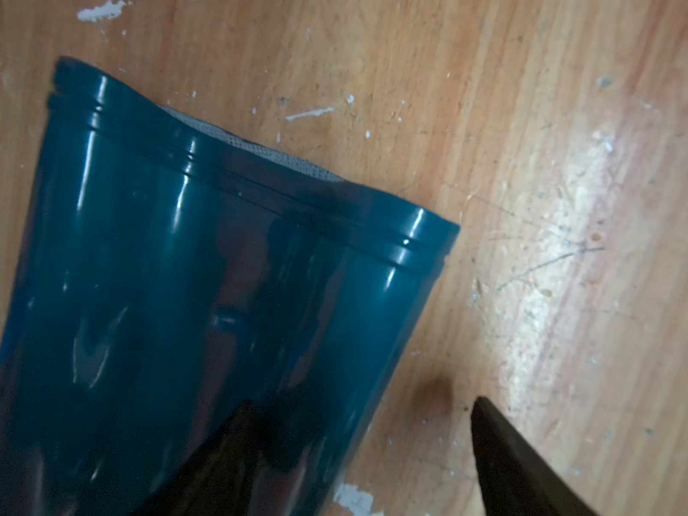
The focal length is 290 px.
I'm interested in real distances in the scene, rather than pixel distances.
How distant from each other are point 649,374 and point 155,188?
19.0 centimetres

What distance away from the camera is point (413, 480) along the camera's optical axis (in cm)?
11.8

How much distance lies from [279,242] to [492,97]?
9.1cm

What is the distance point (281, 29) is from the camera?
0.376ft

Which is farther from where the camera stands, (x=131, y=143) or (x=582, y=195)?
(x=131, y=143)

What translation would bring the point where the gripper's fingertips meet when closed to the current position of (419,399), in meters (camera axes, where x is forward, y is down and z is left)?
(0.017, 0.004, -0.024)

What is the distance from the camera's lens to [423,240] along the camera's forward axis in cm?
8.3

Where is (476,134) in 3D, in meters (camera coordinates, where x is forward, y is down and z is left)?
(0.099, -0.041, -0.047)

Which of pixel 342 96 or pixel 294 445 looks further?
pixel 342 96

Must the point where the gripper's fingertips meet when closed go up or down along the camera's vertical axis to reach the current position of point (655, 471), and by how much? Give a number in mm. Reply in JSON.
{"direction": "down", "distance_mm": 21}

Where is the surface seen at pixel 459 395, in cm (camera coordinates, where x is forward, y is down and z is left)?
(10.9, 4.9, -4.5)

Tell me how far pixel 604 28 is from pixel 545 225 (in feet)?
0.201

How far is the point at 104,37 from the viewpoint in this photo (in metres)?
0.138

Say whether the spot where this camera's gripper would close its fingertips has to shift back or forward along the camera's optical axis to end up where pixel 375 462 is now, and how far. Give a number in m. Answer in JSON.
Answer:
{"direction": "forward", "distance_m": 0.025}

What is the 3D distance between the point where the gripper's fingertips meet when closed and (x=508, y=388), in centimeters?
5.5

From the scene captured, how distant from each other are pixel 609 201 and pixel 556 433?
0.079 meters

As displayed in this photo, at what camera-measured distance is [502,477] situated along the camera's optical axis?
0.251 feet

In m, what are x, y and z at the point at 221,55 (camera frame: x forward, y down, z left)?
(0.123, -0.080, 0.051)

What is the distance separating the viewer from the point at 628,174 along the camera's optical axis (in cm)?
8.8

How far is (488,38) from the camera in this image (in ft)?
0.311

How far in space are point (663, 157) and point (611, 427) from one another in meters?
0.086

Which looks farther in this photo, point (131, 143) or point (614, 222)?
point (131, 143)

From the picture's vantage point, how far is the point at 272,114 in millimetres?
119

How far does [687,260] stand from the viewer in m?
0.086

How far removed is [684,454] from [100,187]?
0.726ft
